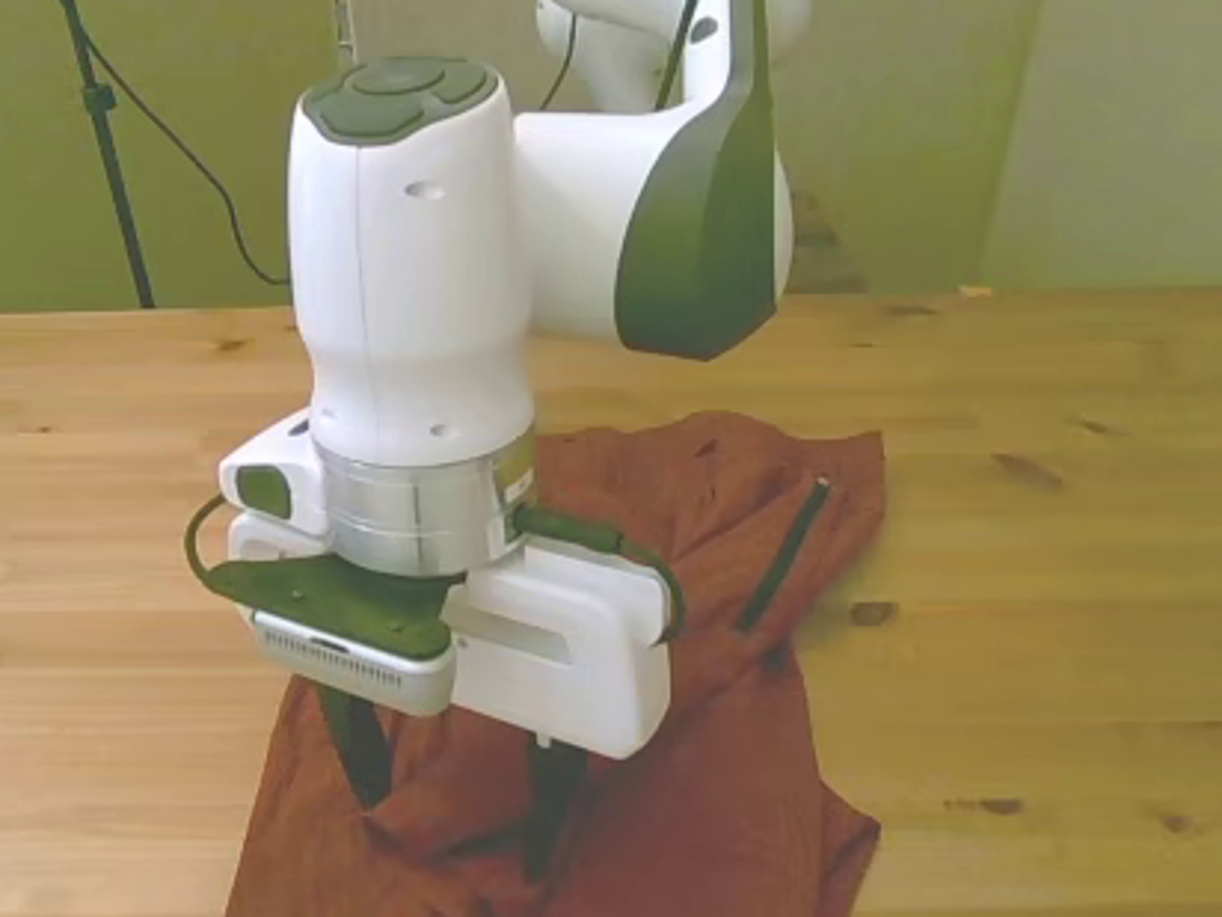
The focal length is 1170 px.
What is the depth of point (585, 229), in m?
0.45
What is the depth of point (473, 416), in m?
0.42
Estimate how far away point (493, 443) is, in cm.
42.7
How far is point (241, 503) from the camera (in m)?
0.49
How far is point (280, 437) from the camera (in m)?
0.49
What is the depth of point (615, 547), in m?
0.43
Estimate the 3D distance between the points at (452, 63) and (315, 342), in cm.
10.9
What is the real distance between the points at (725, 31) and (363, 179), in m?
0.21
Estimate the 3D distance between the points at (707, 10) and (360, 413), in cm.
24.4
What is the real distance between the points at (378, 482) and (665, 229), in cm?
14.2
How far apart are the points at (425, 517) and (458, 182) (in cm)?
12.3
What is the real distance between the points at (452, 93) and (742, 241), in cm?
12.6
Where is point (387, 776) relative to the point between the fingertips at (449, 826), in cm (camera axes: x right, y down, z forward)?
-3.1, -1.6, 2.2
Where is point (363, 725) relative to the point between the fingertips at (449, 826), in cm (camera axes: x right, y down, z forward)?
-4.0, -4.9, -0.7
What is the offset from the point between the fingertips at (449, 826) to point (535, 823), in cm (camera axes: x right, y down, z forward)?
3.9, -2.0, -4.9
